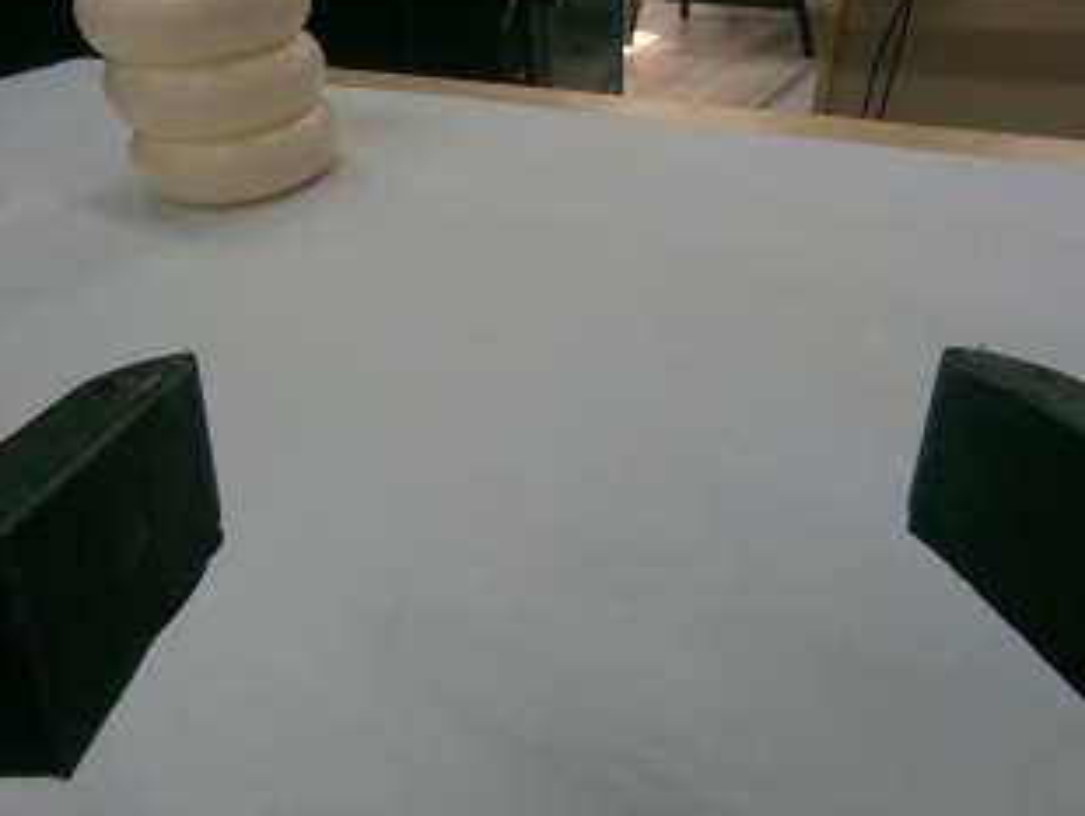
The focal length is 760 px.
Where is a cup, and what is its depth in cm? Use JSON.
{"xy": [215, 85], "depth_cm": 33.2}
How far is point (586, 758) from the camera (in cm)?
13.9
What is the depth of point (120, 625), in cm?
7.4
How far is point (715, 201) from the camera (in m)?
0.330
